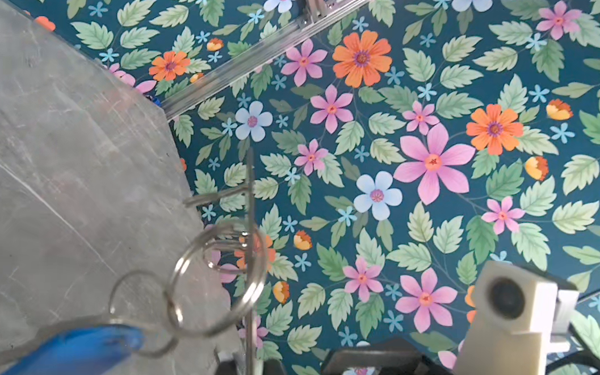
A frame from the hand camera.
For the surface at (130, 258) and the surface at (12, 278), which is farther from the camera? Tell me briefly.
The surface at (130, 258) is farther.
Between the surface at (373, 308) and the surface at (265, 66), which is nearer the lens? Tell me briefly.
The surface at (373, 308) is nearer the lens.
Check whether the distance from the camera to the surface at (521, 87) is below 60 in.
yep
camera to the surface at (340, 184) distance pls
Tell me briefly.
30.6 in or so.
